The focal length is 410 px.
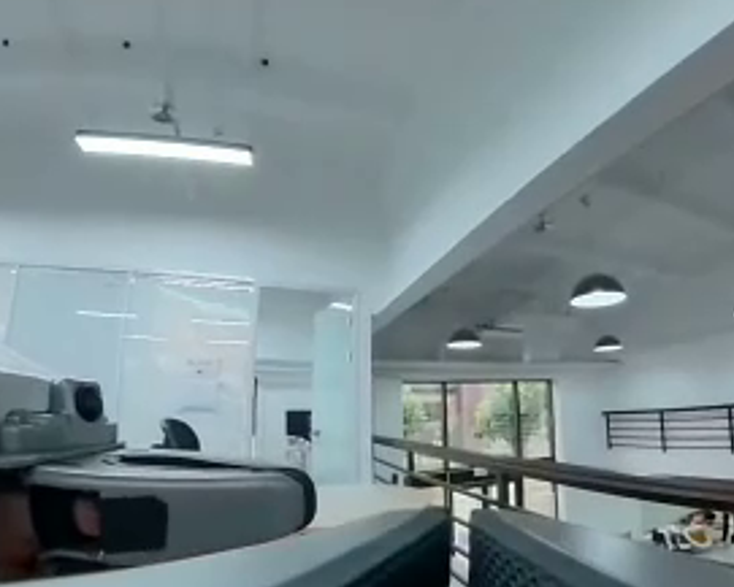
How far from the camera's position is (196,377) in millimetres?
3551

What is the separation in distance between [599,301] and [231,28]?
376.1 centimetres

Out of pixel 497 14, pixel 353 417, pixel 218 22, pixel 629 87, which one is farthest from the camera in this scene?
pixel 353 417

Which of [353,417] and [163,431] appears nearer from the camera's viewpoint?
[163,431]

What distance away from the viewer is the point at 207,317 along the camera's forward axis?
12.178 ft

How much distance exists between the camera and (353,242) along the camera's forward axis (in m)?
4.140

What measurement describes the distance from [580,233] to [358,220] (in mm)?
3027

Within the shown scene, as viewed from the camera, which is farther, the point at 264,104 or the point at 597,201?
the point at 597,201

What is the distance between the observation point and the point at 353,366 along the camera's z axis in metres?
3.981

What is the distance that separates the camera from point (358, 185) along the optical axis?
14.029 feet

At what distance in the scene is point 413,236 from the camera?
3.150m

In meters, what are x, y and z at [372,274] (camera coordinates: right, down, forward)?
(0.049, -0.190, 4.103)

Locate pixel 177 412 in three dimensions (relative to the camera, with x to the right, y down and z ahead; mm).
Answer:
(-1661, 997, 3437)

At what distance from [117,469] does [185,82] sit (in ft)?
12.350

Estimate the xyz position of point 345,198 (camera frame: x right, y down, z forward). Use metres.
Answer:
(-0.234, -0.969, 4.215)

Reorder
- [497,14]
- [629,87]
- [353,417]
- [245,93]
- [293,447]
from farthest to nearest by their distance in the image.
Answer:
[293,447] > [353,417] > [245,93] > [497,14] > [629,87]

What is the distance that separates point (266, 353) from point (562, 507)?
224.86 inches

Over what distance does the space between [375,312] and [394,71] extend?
7.097 ft

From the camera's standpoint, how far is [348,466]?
382.7 cm

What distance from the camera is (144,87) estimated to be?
3184 mm

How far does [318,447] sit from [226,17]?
402.6 centimetres

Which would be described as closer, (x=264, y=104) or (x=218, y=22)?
(x=218, y=22)

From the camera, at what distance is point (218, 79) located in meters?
3.134
